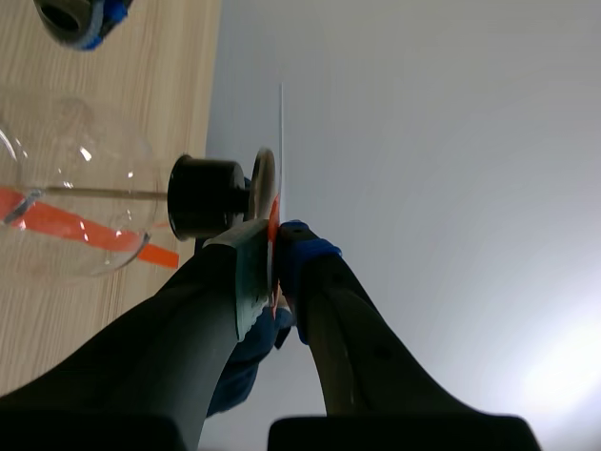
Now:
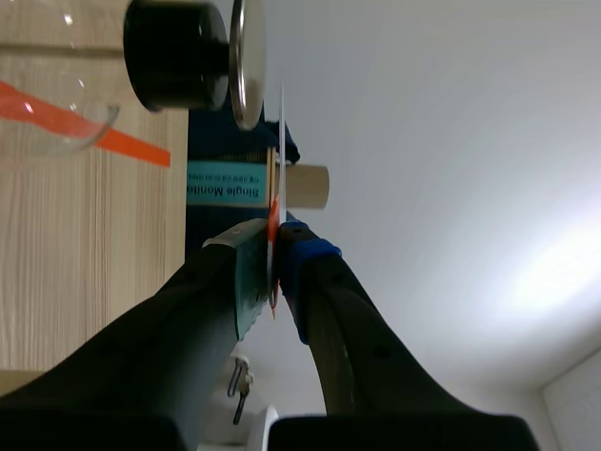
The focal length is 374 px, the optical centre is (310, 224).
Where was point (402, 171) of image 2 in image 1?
[399, 270]
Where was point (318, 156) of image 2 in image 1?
hidden
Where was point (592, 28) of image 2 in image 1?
[558, 145]
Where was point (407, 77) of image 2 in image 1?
[398, 185]
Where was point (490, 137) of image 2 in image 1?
[481, 238]
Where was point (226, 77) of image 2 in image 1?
[242, 214]
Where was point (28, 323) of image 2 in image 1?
hidden
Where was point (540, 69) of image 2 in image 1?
[519, 178]
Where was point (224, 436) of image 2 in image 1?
out of view
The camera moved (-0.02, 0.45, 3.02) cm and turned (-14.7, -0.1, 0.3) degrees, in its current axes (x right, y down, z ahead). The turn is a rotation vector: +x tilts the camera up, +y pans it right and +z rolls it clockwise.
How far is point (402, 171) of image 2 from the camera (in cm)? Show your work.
Match in image 1: (399, 270)
Lens distortion: small
Without the rotation = (399, 270) rotated by (14.7, 0.1, -0.3) degrees = (400, 173)
Parallax in x = 400 - 402 = -2 px, too small to triangulate
Estimated depth: about 111.6 cm
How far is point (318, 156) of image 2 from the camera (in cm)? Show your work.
Match in image 1: hidden, so can't triangulate
Estimated depth: about 109.8 cm
